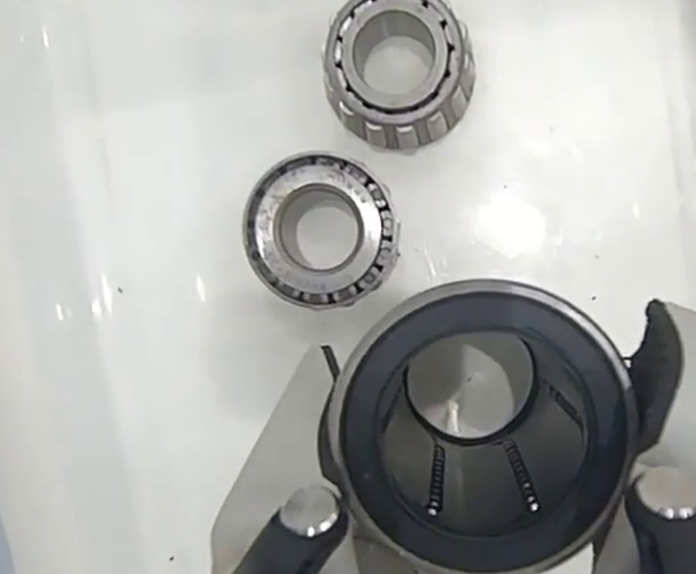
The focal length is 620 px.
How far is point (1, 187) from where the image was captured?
191 millimetres

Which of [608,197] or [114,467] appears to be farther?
[114,467]

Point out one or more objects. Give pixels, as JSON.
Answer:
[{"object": "linear ball bushing", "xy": [484, 426]}]

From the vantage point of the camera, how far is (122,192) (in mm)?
184

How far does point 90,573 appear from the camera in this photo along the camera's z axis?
0.609 feet

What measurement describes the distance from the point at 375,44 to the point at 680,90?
0.080m

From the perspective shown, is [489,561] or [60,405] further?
[60,405]

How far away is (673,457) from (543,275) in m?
0.083

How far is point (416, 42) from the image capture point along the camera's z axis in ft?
0.518

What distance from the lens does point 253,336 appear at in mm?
176

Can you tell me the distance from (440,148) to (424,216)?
0.060ft

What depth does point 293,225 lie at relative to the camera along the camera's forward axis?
16.8 centimetres

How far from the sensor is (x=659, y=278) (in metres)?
0.154

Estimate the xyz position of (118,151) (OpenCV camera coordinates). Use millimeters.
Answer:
(-62, -36, 184)

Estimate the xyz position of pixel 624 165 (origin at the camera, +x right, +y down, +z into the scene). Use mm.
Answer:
(72, -32, 157)

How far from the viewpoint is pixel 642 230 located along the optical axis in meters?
0.155

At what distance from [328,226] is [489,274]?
4.5 centimetres

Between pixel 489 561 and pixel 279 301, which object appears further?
pixel 279 301
